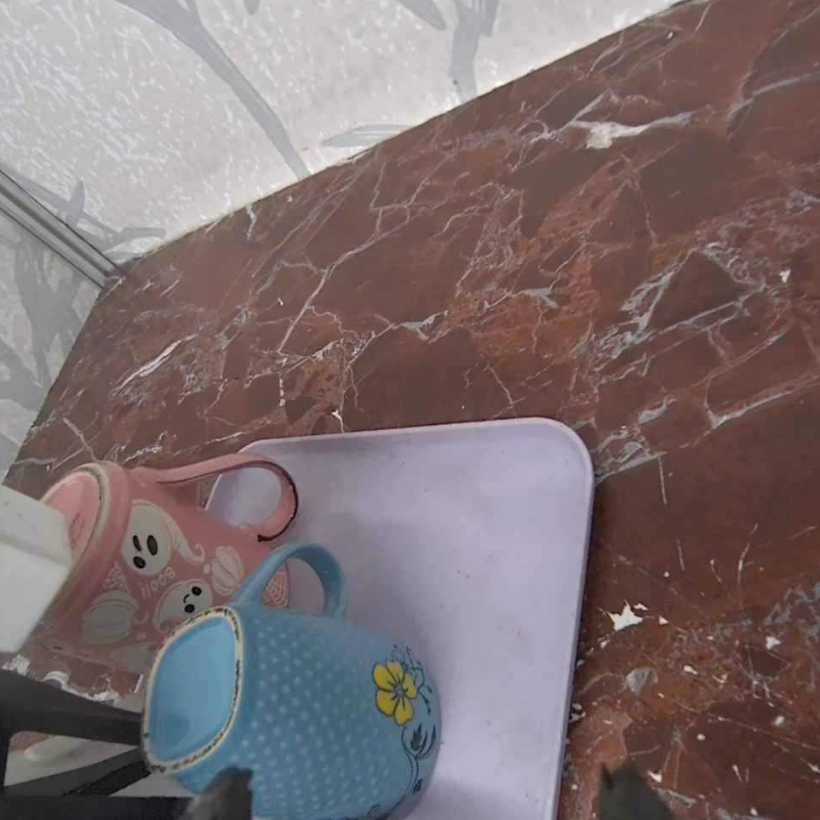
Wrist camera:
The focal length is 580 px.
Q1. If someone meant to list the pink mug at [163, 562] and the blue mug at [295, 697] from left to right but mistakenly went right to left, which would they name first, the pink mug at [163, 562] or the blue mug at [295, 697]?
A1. The blue mug

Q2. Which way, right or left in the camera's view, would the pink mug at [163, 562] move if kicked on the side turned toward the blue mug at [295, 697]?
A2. Left

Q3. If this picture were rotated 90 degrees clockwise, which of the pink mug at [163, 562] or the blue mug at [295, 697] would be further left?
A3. The blue mug

